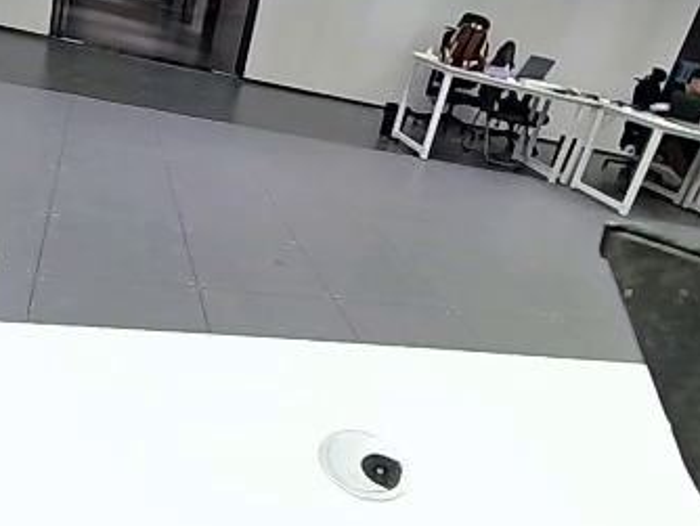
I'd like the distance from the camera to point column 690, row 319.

Point column 690, row 319 sits 3.1 inches from the camera.

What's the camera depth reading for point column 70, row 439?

Point column 70, row 439 lies at roughly 14.7 inches from the camera.

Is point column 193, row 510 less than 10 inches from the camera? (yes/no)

No.

